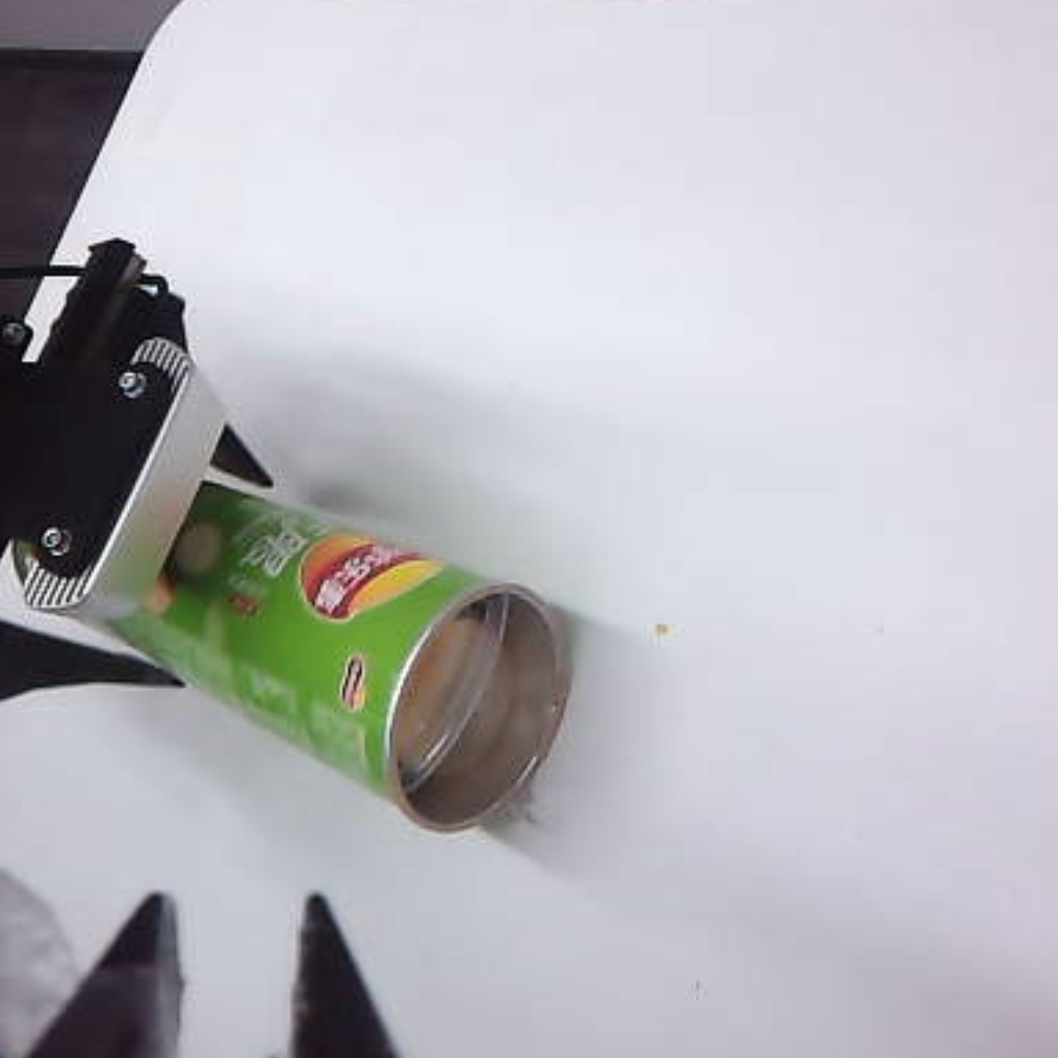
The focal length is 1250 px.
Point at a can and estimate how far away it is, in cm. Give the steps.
Location: (415, 672)
Endpoints: (293, 742), (410, 552)
Size in the image = √((410 − 293)² + (742 − 552)²) = 223 px
True size ≈ 5.8 cm
Depth = focal length × true size / size in the image = 1250 × 5.8 / 223 = 32.5 cm
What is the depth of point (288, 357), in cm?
51.2
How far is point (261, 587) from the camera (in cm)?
34.2
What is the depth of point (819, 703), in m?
0.32
